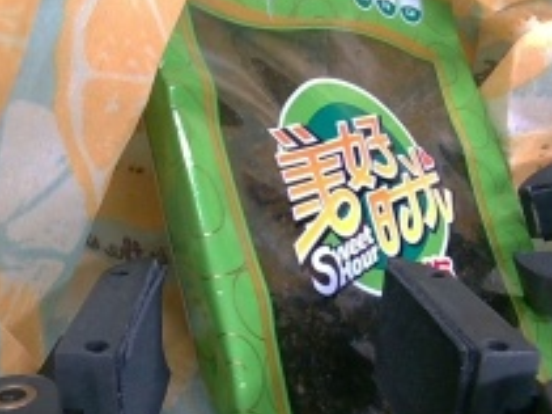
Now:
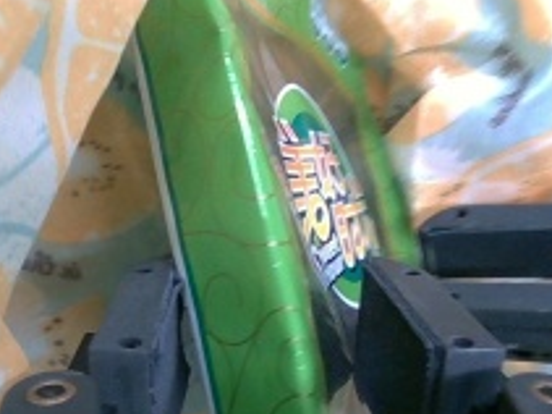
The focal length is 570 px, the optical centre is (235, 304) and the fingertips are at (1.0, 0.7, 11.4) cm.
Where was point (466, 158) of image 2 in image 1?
out of view
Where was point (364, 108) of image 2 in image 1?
[450, 61]
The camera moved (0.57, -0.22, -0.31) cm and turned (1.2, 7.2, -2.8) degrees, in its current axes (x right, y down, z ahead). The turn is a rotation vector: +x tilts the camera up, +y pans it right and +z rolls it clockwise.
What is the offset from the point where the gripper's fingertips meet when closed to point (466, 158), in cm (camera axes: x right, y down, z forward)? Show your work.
In image 1: out of view, so can't triangulate
Depth ≈ 15.4 cm
Right of the camera = (x − centre x) × depth / focal length = (466 − 235) × 15.4 / 570 = 6.2 cm
Down from the camera = (y − centre y) × depth / focal length = (158 − 304) × 15.4 / 570 = -3.9 cm
From the fingertips = (right, down, depth) − fingertips = (6.2, -3.9, 15.4) − (1.0, 0.7, 11.4) = (5.2, -4.6, 4.0) cm
Between the fingers? no
